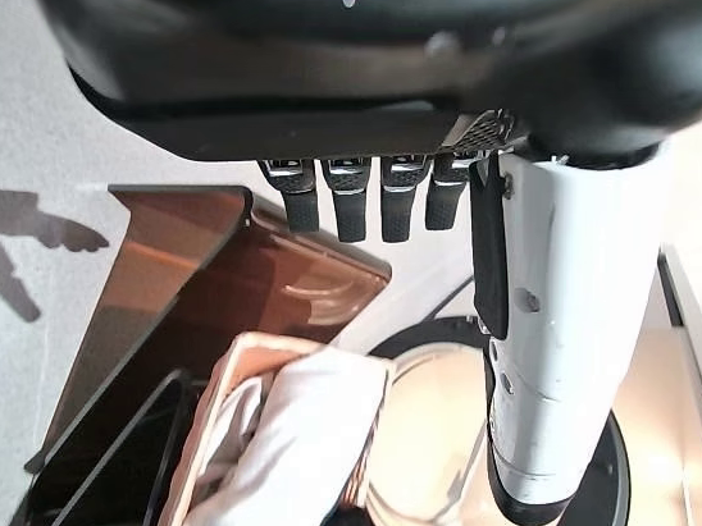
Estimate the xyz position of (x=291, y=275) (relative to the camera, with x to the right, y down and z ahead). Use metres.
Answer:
(-0.072, 0.016, 0.495)

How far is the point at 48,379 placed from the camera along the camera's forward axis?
0.535 m

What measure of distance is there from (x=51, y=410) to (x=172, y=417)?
0.255m

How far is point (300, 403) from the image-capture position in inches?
14.78

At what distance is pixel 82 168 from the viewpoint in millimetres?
579

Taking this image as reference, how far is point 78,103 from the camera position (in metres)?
0.581

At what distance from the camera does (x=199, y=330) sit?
0.478 meters

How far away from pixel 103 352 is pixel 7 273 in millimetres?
152

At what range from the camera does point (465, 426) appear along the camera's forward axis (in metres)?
0.573

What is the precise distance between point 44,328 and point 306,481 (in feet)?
1.340

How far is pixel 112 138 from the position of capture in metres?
0.614

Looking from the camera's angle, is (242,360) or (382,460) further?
(382,460)

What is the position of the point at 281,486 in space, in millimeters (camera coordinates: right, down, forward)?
(-57, 182, 335)

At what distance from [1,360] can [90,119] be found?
0.330 metres

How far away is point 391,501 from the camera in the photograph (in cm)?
51.8

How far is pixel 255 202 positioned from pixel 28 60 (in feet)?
1.281

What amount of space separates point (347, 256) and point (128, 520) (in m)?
0.426

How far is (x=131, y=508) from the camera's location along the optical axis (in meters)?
0.503

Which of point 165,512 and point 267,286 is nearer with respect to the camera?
point 165,512

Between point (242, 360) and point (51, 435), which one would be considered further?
point (51, 435)

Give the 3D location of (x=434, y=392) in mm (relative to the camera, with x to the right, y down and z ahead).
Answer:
(123, 191, 599)
